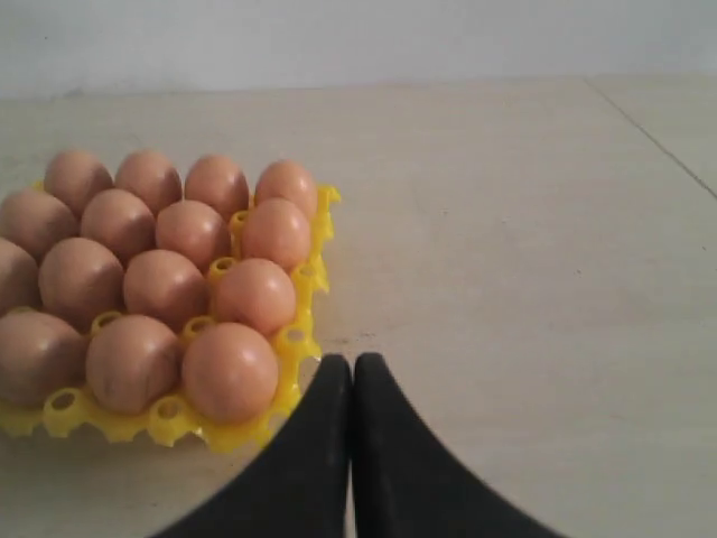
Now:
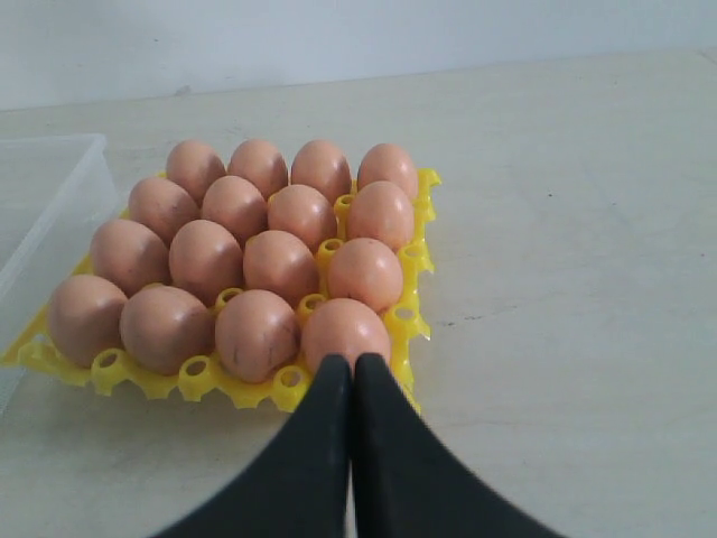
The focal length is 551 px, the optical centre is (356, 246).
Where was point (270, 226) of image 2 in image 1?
[157, 245]
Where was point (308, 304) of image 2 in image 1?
[194, 327]
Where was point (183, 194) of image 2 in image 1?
[61, 208]
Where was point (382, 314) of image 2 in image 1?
[272, 337]
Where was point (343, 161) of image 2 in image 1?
[240, 176]
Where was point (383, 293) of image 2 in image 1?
[274, 315]
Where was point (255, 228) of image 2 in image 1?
[142, 245]
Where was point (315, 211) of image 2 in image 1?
[207, 228]
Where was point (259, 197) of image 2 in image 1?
[147, 213]
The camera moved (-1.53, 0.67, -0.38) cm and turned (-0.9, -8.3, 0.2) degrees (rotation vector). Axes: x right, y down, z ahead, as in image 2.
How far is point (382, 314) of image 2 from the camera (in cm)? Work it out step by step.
Match in image 1: (272, 337)
Lens distortion: small
Without the rotation = (272, 337) rotated by (0.9, 8.3, -0.2) degrees = (353, 327)
Shift in x = 353 - 382 = -29 px
Pixels from centre = 353 - 356 = -3 px
Depth = (focal length × move right - pixels from centre × move ahead) / shift = (551 × (-1.53) - (-3) × (-0.38)) / (-29) = (-843.03 - 1.14) / (-29) = -844.17 / (-29) = 29.1 cm
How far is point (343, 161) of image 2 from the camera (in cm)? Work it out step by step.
Match in image 1: (240, 176)
Lens distortion: small
Without the rotation = (240, 176) rotated by (0.9, 8.3, -0.2) degrees = (321, 169)
Shift in x = 321 - 343 = -22 px
Pixels from centre = 321 - 356 = -35 px
Depth = (focal length × move right - pixels from centre × move ahead) / shift = (551 × (-1.53) - (-35) × (-0.38)) / (-22) = (-843.03 - 13.3) / (-22) = -856.33 / (-22) = 38.9 cm
